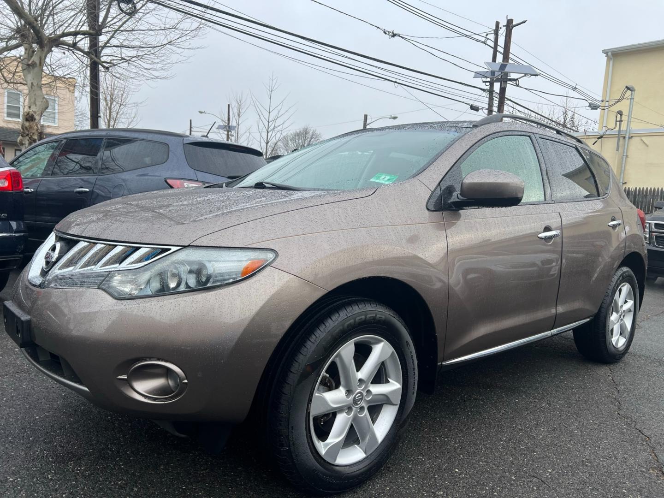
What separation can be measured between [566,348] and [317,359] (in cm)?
314

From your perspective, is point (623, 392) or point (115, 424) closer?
point (115, 424)

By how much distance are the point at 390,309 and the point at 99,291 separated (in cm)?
111

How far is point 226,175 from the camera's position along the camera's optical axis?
563 centimetres

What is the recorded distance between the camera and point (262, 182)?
112 inches

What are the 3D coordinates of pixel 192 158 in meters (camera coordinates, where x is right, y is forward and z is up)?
(-1.40, 5.50, 0.91)

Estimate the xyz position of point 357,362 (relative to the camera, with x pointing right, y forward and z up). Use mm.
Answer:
(102, 2217, -457)

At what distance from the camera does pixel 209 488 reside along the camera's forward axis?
210 cm

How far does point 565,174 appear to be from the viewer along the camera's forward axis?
11.5 feet

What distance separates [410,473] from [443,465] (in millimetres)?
177

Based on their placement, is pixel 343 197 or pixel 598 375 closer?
pixel 343 197

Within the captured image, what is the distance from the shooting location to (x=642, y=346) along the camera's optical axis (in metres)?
4.70

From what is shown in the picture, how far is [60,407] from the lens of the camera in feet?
8.87

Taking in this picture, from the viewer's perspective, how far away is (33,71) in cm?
1235

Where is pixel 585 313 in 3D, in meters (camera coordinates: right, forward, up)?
(1.63, 3.54, -0.42)

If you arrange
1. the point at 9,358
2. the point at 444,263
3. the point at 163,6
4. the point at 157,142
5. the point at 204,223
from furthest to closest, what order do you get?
the point at 163,6 → the point at 157,142 → the point at 9,358 → the point at 444,263 → the point at 204,223

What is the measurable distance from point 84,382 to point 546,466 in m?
1.95

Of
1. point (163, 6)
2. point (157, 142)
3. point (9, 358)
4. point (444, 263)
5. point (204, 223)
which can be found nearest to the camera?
point (204, 223)

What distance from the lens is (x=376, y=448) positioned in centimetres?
223

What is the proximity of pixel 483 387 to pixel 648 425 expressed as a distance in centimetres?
89

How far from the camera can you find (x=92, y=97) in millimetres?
13695

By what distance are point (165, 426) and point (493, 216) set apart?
1.80 metres
